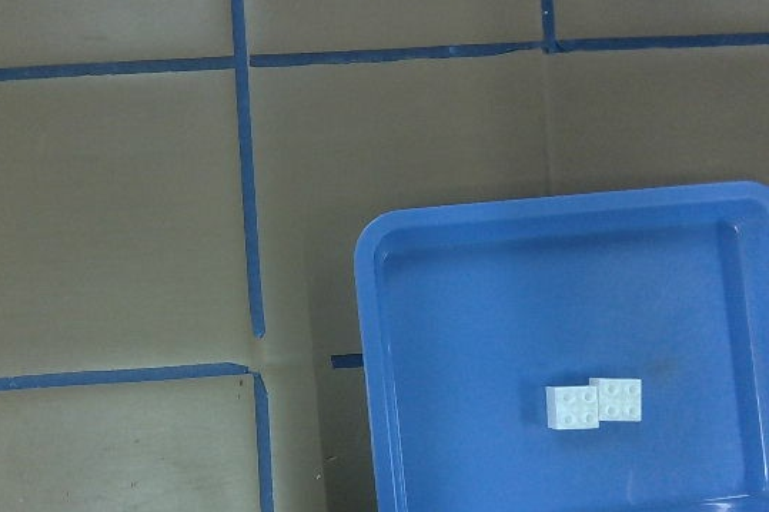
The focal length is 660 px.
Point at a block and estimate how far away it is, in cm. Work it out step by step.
Position in the image: (571, 405)
Opposite edges: (547, 407), (598, 407)
Size in the image = 598 − 547 = 51 px
Real size ≈ 3.7 cm
Depth = focal length × real size ÷ size in the image = 660 × 3.7 ÷ 51 = 47.9 cm
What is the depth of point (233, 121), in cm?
51.7
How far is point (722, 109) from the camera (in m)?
0.53
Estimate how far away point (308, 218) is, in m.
0.52
